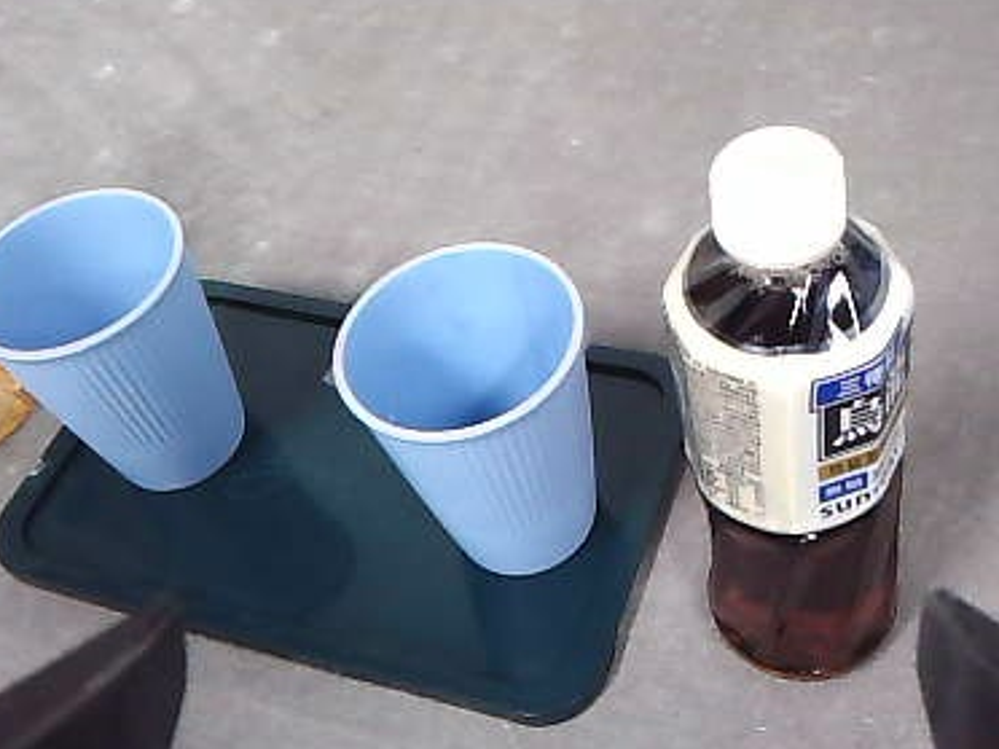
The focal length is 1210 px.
<question>please estimate depth for the dark bottle
Give it in metres.</question>
<answer>0.302 meters</answer>
<question>How wide do my fingers need to spread to hold the dark bottle? Give it in metres.</question>
<answer>0.058 meters</answer>
